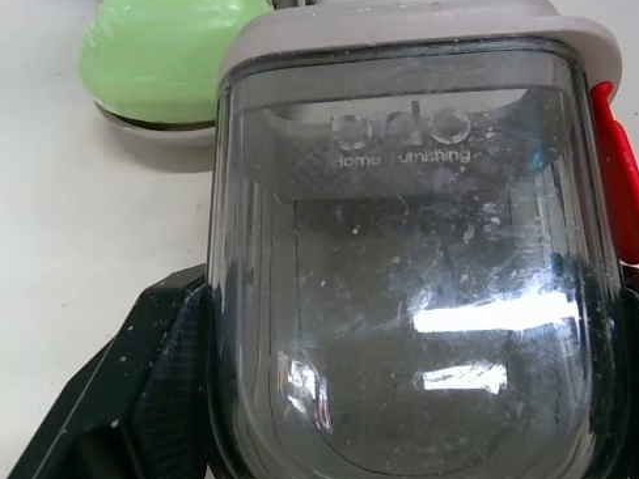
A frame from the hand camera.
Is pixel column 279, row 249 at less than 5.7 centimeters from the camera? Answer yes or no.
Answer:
no
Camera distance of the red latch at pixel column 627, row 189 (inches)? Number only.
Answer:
3.2
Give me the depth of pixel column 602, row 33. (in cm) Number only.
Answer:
8.1
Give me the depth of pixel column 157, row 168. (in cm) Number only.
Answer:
13.4
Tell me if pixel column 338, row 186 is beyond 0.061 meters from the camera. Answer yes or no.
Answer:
yes
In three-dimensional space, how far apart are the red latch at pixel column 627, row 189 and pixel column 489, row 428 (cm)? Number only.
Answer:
4.7
